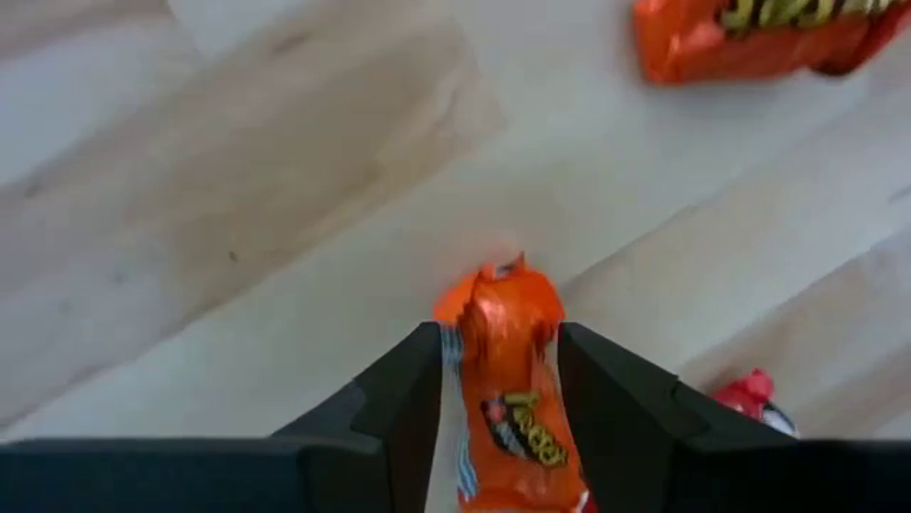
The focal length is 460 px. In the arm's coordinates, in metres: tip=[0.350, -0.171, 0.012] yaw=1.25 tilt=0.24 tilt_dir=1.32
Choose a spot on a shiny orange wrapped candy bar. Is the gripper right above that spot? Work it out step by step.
Shiny orange wrapped candy bar: at (507, 385)
Where the gripper would land: (502, 341)
Gap right in the image ≈ -0.001 m
Gap up in the image ≈ -0.006 m
Image right, in the arm's axes = (cos(yaw), sin(yaw)) = (cos(1.25), sin(1.25)) = (0.315, 0.949)
Image up, in the arm's axes = (-sin(yaw), cos(yaw)) = (-0.949, 0.315)
Move = gap right × image right + gap up × image up = -0.001 × (0.315, 0.949) + (-0.006) × (-0.949, 0.315) = (0.005, -0.003) m
New position = tip + move = (0.350, -0.171) + (0.005, -0.003) = (0.355, -0.174) m
Distance to move = √(0.005² + (-0.003)²) = 0.006 m
Lined up (within 0.02 m)? 0.006 < 0.02, so yes
